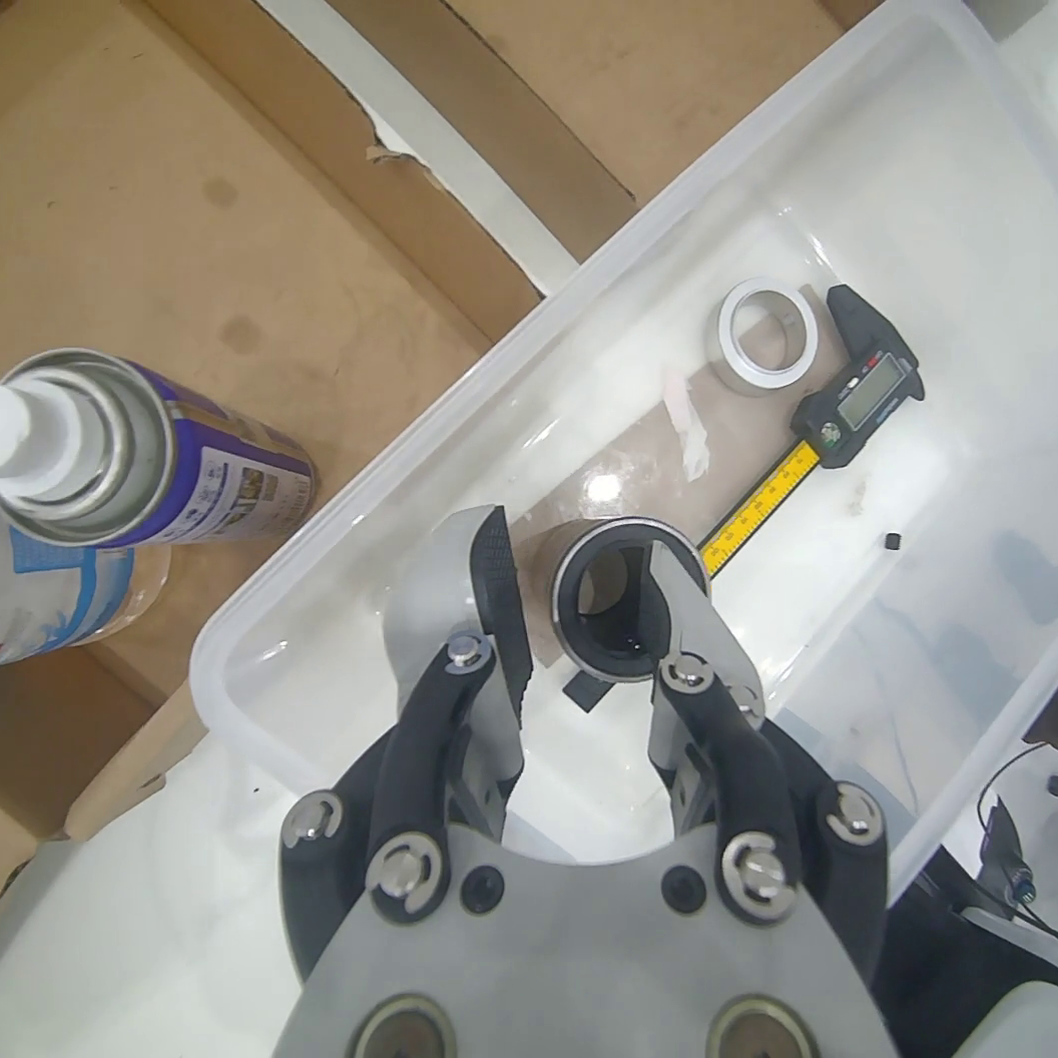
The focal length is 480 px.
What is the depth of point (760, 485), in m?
0.221
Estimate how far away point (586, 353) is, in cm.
20.9
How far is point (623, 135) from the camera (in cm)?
20.7
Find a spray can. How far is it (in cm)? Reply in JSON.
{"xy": [91, 450], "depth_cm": 9.0}
